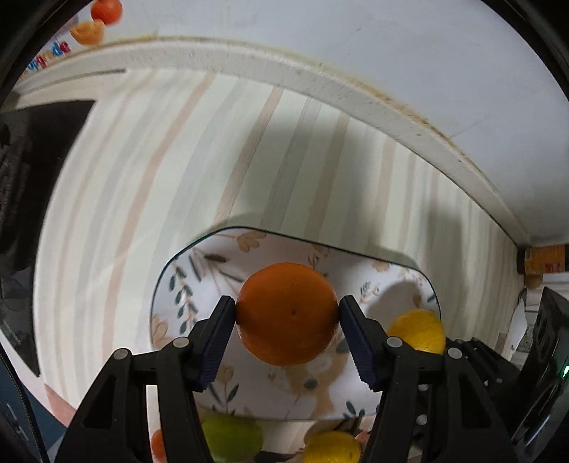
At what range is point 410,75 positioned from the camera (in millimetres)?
136

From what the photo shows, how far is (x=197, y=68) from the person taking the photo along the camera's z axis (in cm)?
17.9

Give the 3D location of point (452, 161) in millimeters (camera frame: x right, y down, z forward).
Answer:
(217, -104, 209)

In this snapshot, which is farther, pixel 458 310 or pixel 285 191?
pixel 458 310

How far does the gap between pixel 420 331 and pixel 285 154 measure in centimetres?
19.0

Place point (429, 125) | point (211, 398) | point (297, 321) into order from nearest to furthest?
point (297, 321) < point (211, 398) < point (429, 125)

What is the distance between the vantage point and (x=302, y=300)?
0.357ft

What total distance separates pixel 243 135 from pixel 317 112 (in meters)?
0.086

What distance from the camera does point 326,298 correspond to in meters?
0.113

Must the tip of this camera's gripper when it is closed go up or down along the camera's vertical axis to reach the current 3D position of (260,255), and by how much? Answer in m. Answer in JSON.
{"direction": "up", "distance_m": 0.025}

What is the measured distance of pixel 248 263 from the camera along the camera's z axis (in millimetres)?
169

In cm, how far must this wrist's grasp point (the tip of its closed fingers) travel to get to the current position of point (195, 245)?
7.4

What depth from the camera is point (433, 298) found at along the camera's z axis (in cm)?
18.4

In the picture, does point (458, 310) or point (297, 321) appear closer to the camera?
point (297, 321)

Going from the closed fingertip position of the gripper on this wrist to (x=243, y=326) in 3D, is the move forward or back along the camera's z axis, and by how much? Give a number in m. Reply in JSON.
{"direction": "back", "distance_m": 0.023}

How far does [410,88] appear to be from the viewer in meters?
0.152

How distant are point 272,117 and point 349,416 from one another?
30.7 cm

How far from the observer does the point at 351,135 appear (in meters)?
0.212

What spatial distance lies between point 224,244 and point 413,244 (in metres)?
0.198

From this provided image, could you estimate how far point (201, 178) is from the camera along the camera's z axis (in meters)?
0.178

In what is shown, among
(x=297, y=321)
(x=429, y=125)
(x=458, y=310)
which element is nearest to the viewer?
(x=297, y=321)

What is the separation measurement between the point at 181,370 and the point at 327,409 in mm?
173

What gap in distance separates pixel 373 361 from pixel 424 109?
24.4 centimetres

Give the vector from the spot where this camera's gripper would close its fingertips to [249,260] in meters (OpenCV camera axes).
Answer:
(-0.029, -0.021, 0.037)

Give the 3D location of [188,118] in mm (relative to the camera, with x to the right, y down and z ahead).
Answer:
(-98, -125, 179)

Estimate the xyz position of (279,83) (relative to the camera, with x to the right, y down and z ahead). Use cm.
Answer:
(-0.8, -17.2, 19.3)

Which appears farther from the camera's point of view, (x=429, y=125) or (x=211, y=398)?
(x=429, y=125)
